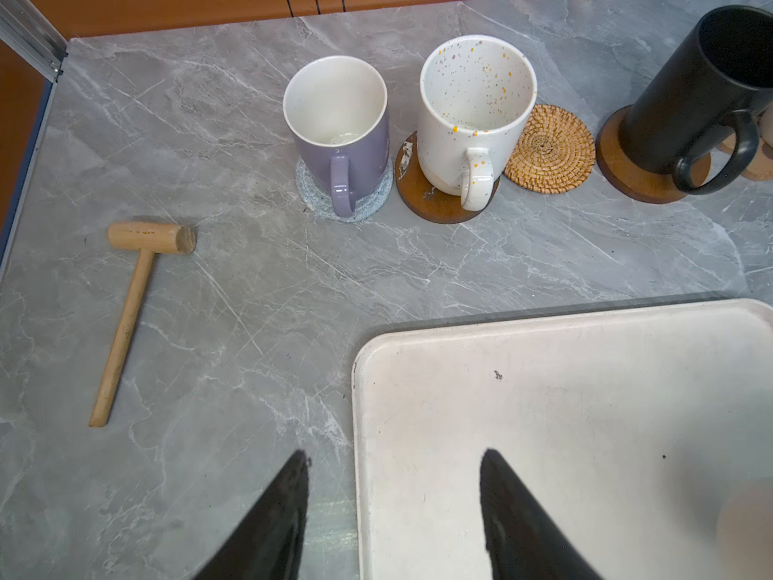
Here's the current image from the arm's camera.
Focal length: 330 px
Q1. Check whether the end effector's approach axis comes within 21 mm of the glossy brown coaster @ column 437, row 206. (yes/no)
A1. no

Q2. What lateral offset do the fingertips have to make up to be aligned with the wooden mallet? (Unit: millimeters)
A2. 232 mm left

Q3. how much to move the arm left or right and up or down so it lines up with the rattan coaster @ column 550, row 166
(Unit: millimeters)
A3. 162 mm right / 37 mm up

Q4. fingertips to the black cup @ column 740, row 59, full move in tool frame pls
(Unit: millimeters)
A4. 296 mm right / 124 mm up / 269 mm forward

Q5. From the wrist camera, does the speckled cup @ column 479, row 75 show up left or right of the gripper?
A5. right

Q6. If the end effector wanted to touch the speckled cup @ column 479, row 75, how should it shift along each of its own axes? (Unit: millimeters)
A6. 73 mm right / 112 mm up / 272 mm forward

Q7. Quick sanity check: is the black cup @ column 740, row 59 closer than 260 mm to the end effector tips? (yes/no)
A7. no

